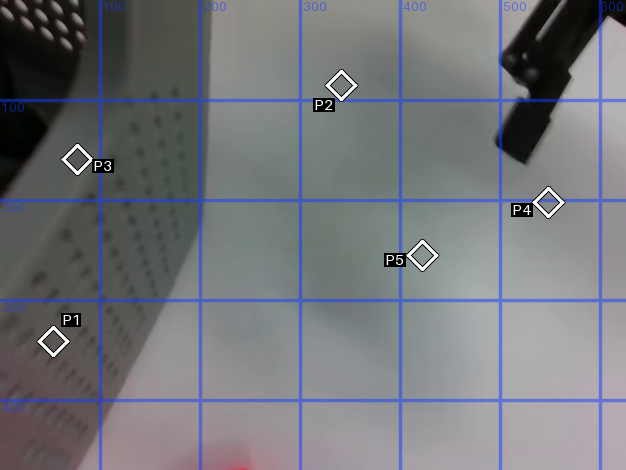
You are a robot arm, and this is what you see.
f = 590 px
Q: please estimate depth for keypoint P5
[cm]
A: 28 centimetres
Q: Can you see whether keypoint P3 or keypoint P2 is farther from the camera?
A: Keypoint P2
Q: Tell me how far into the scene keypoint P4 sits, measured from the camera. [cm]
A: 30 centimetres
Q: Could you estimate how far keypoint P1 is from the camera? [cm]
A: 15 centimetres
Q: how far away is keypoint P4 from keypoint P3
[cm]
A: 26 centimetres
